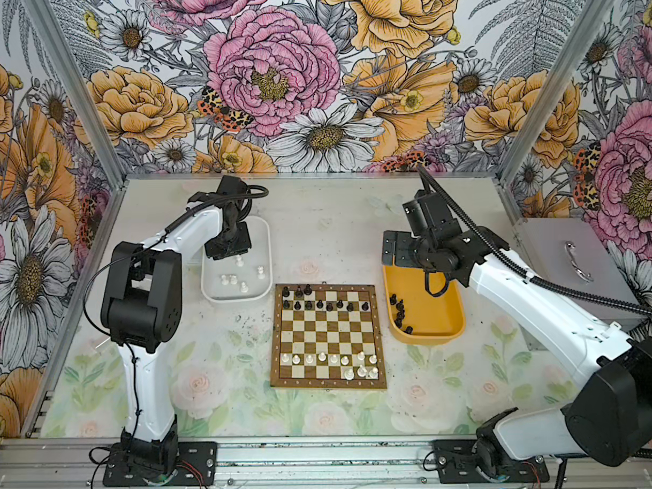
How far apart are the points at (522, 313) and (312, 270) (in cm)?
57.4
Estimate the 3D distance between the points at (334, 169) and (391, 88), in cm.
31.7
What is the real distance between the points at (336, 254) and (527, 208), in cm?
59.6
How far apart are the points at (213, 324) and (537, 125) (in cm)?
100.6
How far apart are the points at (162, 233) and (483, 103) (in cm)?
92.3
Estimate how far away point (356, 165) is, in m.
1.28
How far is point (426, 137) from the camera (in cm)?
119.1
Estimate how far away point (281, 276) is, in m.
1.02
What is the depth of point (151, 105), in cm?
109.9
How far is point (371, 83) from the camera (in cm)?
105.7
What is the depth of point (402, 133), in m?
1.18
